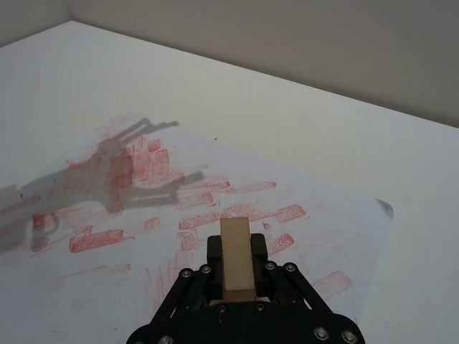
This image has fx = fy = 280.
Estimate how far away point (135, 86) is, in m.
0.360
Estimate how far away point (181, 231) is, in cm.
21.5
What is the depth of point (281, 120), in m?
0.285
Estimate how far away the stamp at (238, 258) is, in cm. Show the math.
Real size: about 1.7 cm
Opposite edges: (222, 260), (253, 258)
Apparent size = sqrt((253 - 222)^2 + (260 - 258)^2) = 31 px
Distance from the camera = focal length * real size / apparent size = 280 * 1.7 / 31 = 15.4 cm
